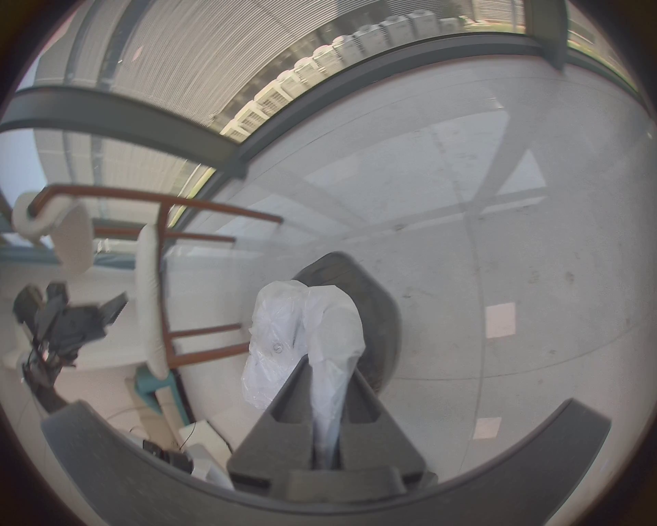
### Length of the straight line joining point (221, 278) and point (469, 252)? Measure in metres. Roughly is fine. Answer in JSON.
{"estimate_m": 1.05}

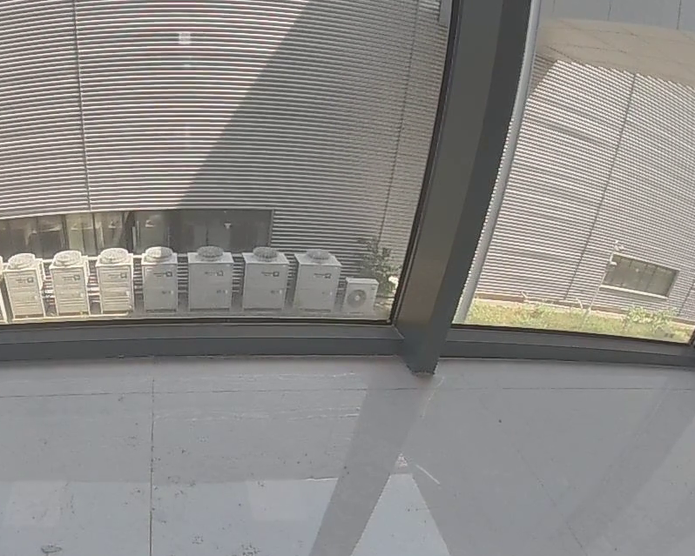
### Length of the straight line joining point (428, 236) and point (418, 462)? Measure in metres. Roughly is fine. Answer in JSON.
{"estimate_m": 0.52}

